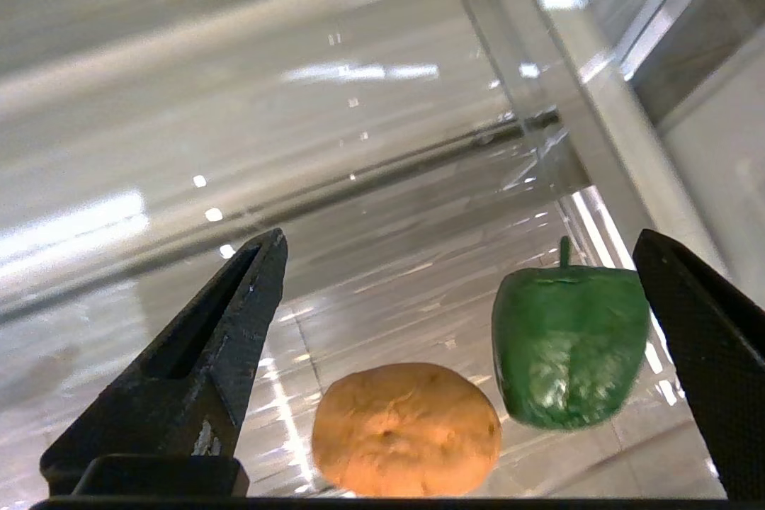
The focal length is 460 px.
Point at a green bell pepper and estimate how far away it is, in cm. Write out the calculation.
Location: (568, 346)
Edge pixels: (492, 319), (644, 352)
Size in the image = sqrt((644 - 492)^2 + (352 - 319)^2) = 156 px
True size: about 7.0 cm
Depth = focal length * true size / size in the image = 460 * 7.0 / 156 = 20.6 cm
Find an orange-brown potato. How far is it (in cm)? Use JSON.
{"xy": [406, 428], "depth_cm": 19.9}
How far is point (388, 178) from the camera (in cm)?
34.6
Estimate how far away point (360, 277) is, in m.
0.333
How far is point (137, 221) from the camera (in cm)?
28.3
